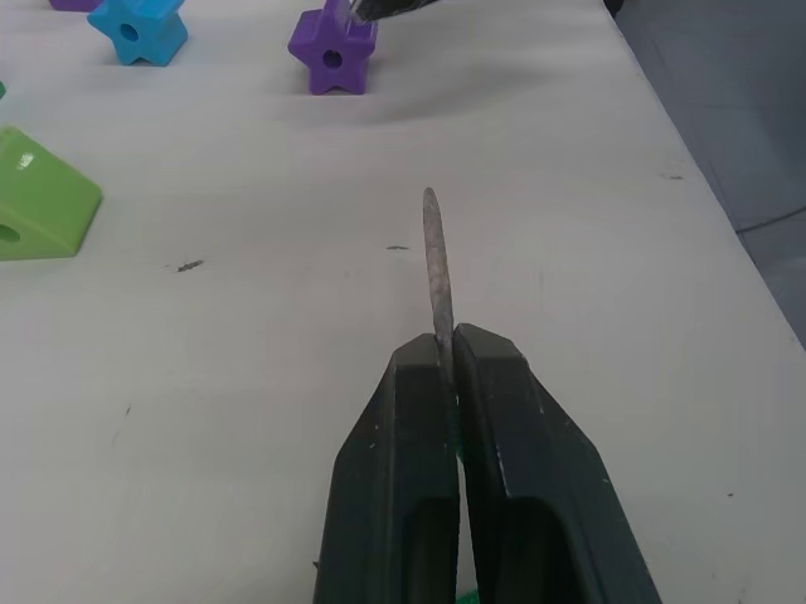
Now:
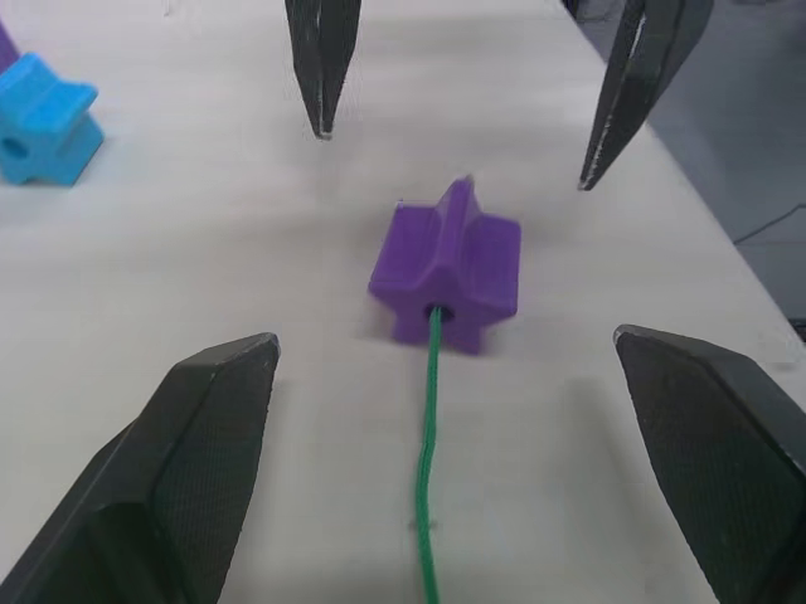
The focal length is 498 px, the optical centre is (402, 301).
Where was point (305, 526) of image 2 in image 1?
[320, 244]
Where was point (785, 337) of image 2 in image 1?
[685, 164]
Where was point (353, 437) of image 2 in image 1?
[356, 203]
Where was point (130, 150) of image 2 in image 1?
[207, 43]
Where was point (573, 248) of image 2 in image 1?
[534, 107]
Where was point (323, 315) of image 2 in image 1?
[342, 140]
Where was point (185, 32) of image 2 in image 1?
out of view
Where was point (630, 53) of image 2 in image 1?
out of view
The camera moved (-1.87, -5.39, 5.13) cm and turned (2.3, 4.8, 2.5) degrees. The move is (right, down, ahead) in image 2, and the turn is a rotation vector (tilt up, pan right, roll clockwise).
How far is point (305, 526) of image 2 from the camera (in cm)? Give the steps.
Same point in image 1: (320, 244)
Lens distortion: small
Corrected for the turn = (320, 244) rotated by (-2.3, -4.8, -2.5) degrees = (275, 268)
Shift in y = 268 - 526 = -258 px
Pixels from centre = 268 - 301 = -33 px
Depth = (focal length * move down - pixels from centre * move ahead) / shift = (498 * (-5.39) - (-33) * 5.13) / (-258) = (-2684.22 - (-169.29)) / (-258) = -2514.93 / (-258) = 9.7 cm
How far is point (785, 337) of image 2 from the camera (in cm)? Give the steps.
Same point in image 1: (685, 164)
Lens distortion: small
Corrected for the turn = (685, 164) rotated by (-2.3, -4.8, -2.5) degrees = (624, 180)
Shift in x = 624 - 785 = -161 px
Pixels from centre = 624 - 402 = 222 px
Depth = (focal length * move right - pixels from centre * move ahead) / shift = (498 * (-1.87) - 222 * 5.13) / (-161) = (-931.26 - 1138.86) / (-161) = -2070.12 / (-161) = 12.9 cm
